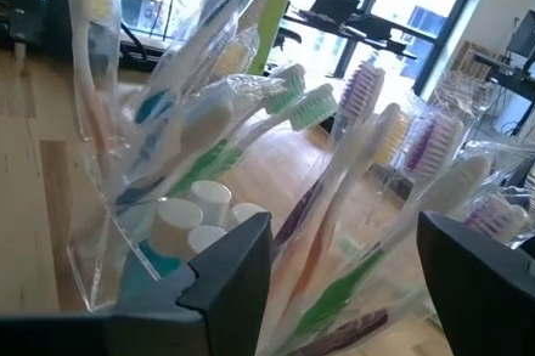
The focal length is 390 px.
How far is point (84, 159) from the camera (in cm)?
35.4
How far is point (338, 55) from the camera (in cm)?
411.0
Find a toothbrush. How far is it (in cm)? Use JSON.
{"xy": [450, 190], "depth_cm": 15.0}
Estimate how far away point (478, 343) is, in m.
0.076
